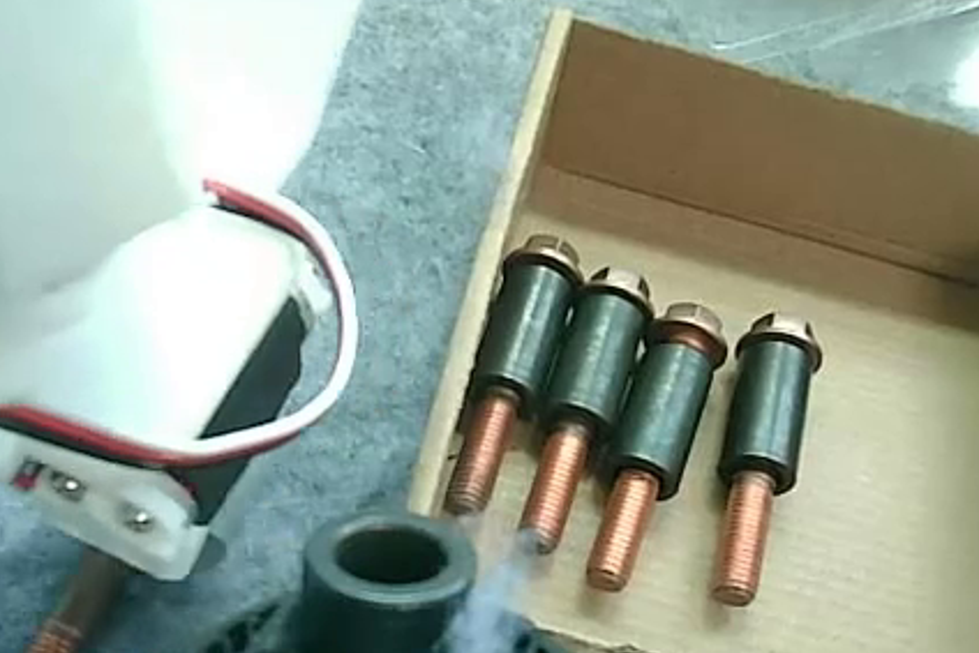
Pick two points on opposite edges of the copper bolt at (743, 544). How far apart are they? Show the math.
Physical size ~ 3.2 cm
Opposite edges: (732, 606), (756, 472)
Apparent size = sqrt((756 - 732)**2 + (606 - 472)**2) = 136 px
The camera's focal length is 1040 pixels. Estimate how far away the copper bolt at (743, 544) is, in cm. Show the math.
Distance from the camera = focal length * physical size / apparent size = 1040 * 3.2 / 136 = 24.5 cm
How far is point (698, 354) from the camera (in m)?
0.25
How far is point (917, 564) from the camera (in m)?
0.25
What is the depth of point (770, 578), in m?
0.24
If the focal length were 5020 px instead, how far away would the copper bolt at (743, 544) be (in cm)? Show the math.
Distance from the camera = focal length * physical size / apparent size = 5020 * 3.2 / 136 = 118.1 cm
